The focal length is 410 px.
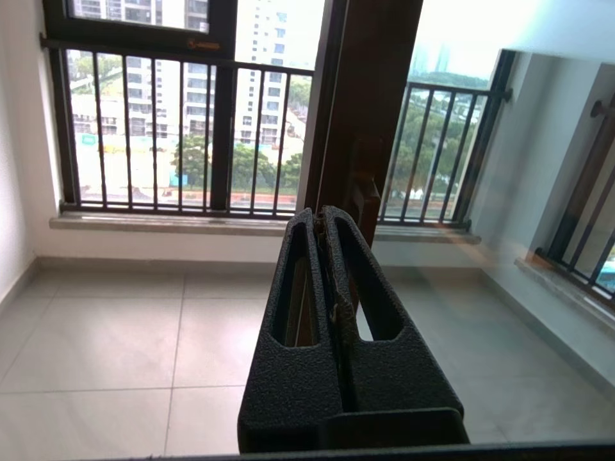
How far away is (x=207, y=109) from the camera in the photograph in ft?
6.935

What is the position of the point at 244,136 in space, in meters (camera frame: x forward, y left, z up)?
(2.230, 0.348, 0.507)

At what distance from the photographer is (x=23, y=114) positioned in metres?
1.718

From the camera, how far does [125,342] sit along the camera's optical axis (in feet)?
5.668

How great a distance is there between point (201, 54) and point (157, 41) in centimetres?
20.8

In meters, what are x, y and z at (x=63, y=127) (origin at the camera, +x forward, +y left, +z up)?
(1.944, 1.190, 0.503)

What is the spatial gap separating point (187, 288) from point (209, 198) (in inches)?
20.97

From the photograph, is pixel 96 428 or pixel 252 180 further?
pixel 252 180

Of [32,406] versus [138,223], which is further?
[138,223]

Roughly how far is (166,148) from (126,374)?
1.164 meters

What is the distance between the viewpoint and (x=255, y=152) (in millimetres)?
2292

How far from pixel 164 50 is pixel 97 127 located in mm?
515

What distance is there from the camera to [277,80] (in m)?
2.119

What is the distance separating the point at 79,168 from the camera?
2.092 m

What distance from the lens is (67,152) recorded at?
2005 mm

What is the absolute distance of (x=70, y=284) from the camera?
200.8 centimetres

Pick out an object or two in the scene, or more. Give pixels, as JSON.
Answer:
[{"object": "handle", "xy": [367, 189]}]
